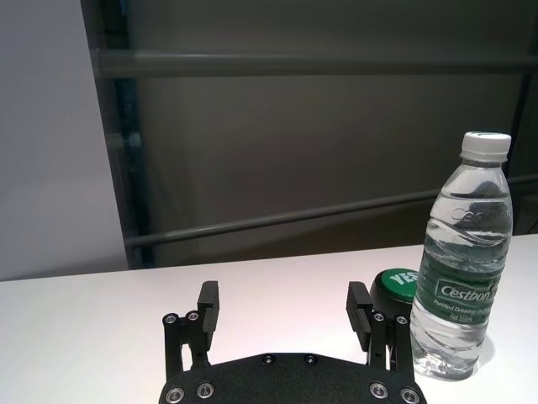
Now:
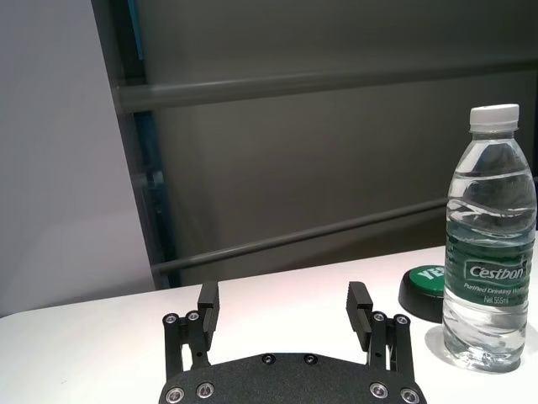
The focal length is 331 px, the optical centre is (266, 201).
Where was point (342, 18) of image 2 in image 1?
out of view
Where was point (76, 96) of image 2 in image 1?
out of view
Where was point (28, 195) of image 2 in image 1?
out of view
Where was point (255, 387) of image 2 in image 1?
on the gripper
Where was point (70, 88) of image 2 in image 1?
out of view
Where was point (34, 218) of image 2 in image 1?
out of view
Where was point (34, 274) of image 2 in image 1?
out of view
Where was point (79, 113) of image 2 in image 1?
out of view
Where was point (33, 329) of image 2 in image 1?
out of view
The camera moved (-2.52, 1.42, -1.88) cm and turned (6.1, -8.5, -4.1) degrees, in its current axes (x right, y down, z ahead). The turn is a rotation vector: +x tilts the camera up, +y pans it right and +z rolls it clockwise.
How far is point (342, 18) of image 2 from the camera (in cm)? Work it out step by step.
Match in image 1: out of view, so can't triangulate
Depth ~ 79.0 cm
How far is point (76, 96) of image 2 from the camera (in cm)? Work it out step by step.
Match in image 1: out of view, so can't triangulate
Depth ~ 43.9 cm
